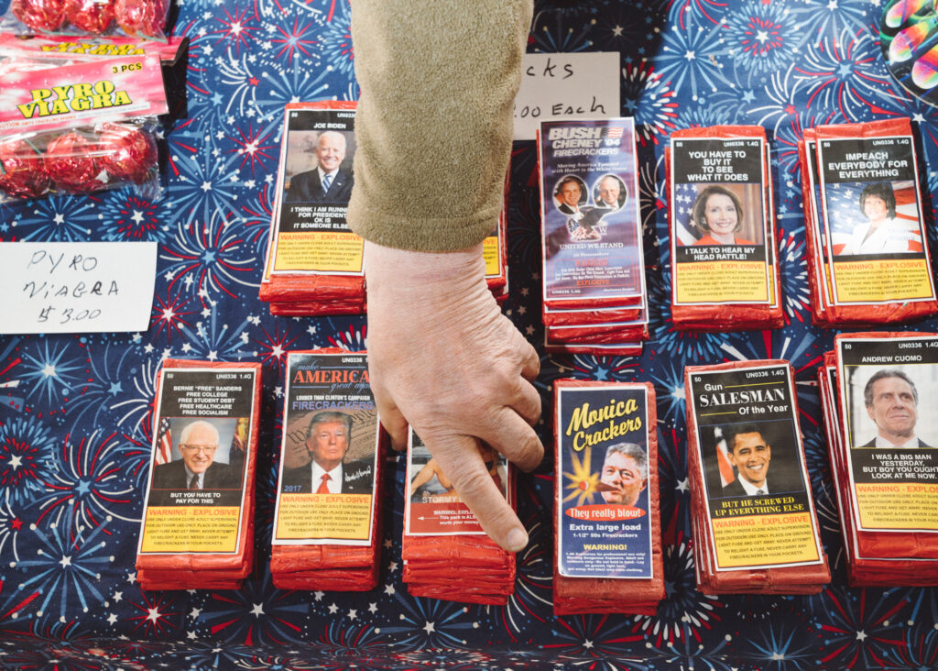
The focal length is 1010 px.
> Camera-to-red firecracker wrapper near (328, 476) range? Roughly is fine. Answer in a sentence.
Its depth is about 0.59 m.
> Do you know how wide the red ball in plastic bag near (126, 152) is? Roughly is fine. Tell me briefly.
0.04 m or so.
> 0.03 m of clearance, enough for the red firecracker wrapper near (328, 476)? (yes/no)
no
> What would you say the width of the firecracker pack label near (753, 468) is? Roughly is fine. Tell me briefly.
About 0.06 m.
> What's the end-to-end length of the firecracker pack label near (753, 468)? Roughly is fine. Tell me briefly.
Around 0.12 m long.
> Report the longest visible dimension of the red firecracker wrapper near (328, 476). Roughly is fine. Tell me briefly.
About 0.14 m, I think.
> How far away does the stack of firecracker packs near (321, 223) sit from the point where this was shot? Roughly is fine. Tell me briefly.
Somewhere near 0.62 m.
